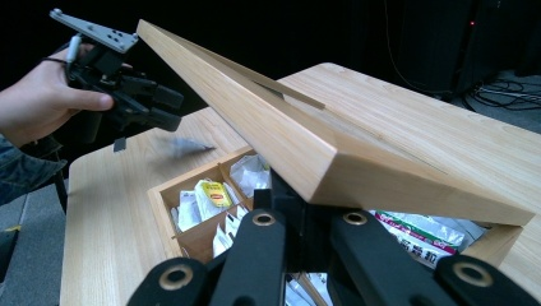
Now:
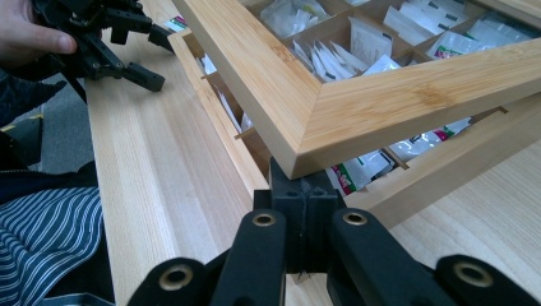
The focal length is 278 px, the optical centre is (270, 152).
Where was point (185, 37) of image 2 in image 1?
[162, 192]
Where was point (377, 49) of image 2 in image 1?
hidden
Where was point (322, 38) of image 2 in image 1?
hidden
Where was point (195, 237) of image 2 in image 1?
out of view
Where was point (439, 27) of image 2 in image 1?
hidden
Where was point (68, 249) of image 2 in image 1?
out of view
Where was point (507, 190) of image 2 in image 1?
out of view
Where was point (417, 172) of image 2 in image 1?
out of view
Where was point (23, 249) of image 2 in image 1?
out of view
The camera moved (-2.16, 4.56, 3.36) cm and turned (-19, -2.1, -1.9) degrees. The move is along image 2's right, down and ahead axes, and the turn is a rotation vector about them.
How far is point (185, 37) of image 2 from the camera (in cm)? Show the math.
Match in image 1: (162, 192)
Lens distortion: small
Corrected for the turn = (162, 192) rotated by (19, 2.1, 1.9) degrees = (173, 96)
Shift in y = 96 - 37 = 59 px
Pixels from centre = 96 - 152 = -56 px
Depth = (focal length · move down - pixels from centre · move ahead) / shift = (278 · 4.56 - (-56) · 3.36) / 59 = (1267.68 - (-188.16)) / 59 = 1455.84 / 59 = 24.7 cm
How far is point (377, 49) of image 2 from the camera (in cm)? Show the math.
Match in image 1: hidden, so can't triangulate
Depth by eye ≈ 22.0 cm
